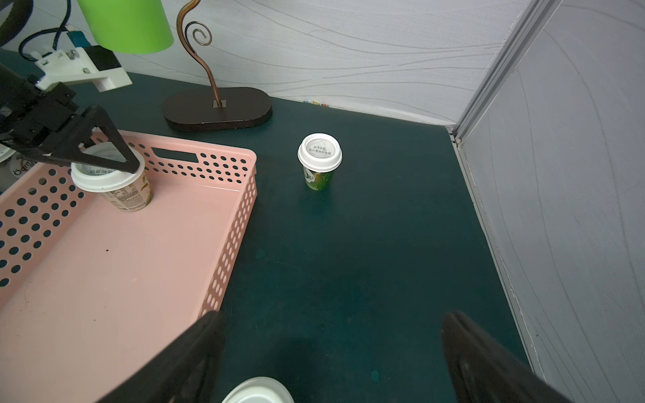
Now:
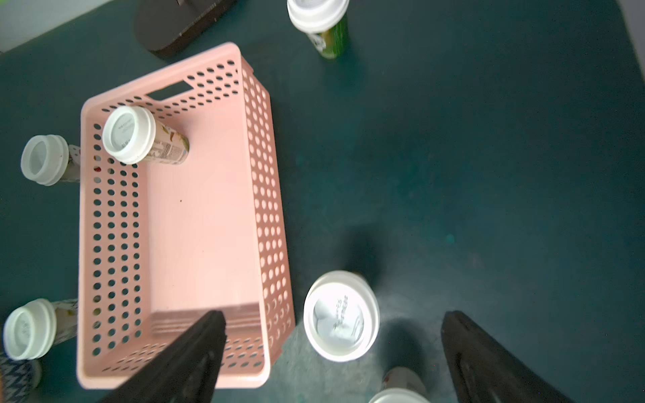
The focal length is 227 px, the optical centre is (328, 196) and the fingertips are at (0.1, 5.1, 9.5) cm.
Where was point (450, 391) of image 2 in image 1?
out of view
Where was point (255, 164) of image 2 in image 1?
[225, 244]
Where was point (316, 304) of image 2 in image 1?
out of view
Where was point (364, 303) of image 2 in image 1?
out of view
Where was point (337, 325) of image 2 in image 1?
out of view
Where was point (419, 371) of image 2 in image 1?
out of view
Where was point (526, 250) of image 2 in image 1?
out of view
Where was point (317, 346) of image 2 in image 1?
out of view
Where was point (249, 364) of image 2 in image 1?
out of view
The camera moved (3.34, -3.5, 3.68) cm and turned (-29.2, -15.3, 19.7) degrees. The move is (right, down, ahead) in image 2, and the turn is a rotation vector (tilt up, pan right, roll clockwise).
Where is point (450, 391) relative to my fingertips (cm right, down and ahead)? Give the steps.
Same point in image 1: out of view, so can't triangulate
Estimated depth ≈ 24.0 cm
Right of the camera ≈ 12.9 cm
Down from the camera ≈ 19.3 cm
From the fingertips = (right, down, depth) - fingertips = (12.9, 19.3, 24.0) - (0.1, 5.1, 9.5) = (12.8, 14.2, 14.5) cm
If I closed now, would that point be between the fingertips? no
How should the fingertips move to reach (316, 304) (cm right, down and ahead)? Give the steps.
Same point in image 1: out of view, so can't triangulate
Estimated depth ≈ 21.2 cm
Right of the camera ≈ -1.2 cm
Down from the camera ≈ 9.4 cm
From the fingertips = (right, down, depth) - fingertips = (-1.2, 9.4, 21.2) - (0.1, 5.1, 9.5) = (-1.3, 4.3, 11.7) cm
If I closed now, would that point be between the fingertips? no
